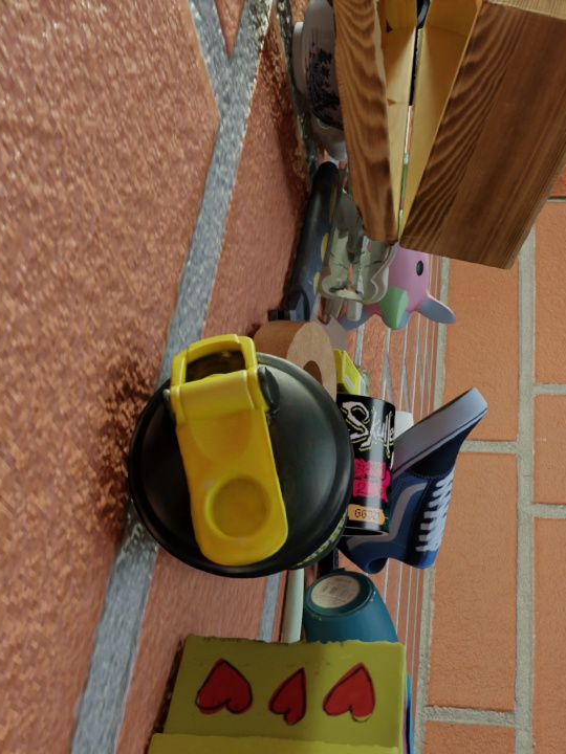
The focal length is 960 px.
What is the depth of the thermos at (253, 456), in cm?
47.5
